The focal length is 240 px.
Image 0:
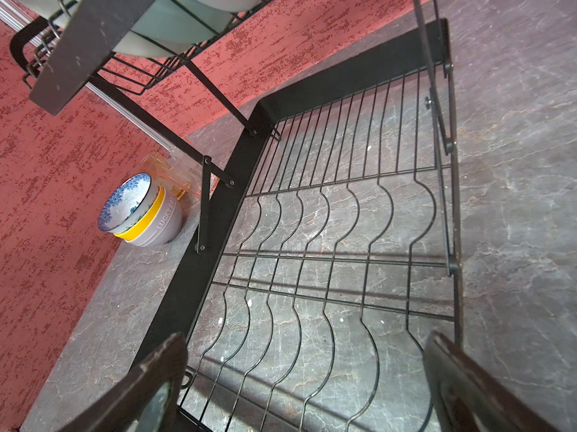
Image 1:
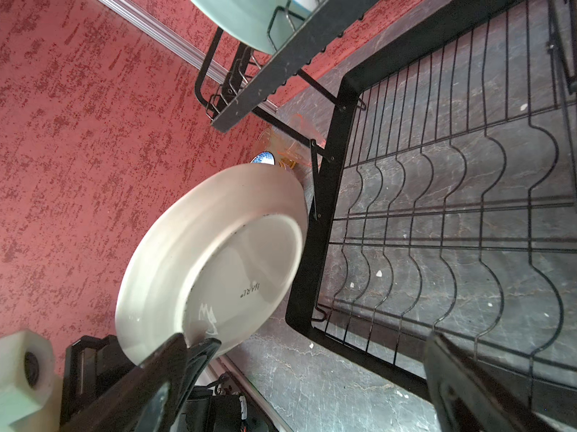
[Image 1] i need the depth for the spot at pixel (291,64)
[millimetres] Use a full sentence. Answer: The distance from the camera to the spot at pixel (291,64) is 168 millimeters.
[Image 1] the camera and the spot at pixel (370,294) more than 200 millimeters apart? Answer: Yes.
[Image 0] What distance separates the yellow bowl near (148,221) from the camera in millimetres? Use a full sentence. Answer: The yellow bowl near (148,221) has a depth from the camera of 437 millimeters.
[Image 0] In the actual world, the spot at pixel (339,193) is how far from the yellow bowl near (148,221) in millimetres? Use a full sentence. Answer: The vector from the spot at pixel (339,193) to the yellow bowl near (148,221) has a length of 337 millimeters.
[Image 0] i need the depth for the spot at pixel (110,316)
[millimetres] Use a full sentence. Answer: Seen from the camera, the spot at pixel (110,316) lies at a depth of 504 millimeters.
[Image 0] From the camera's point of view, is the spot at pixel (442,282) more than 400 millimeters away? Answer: No.
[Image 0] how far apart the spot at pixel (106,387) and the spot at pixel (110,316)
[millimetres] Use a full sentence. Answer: The segment joining the spot at pixel (106,387) and the spot at pixel (110,316) has a length of 142 millimeters.
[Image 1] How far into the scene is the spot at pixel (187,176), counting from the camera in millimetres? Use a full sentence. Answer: The spot at pixel (187,176) sits 734 millimeters from the camera.
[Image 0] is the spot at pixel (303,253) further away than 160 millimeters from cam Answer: Yes.
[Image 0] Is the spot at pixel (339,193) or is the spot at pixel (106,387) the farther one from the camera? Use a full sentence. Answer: Looking at the spot at pixel (339,193) and the spot at pixel (106,387), the one further back is the spot at pixel (106,387).
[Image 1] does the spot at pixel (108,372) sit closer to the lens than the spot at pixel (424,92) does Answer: Yes.
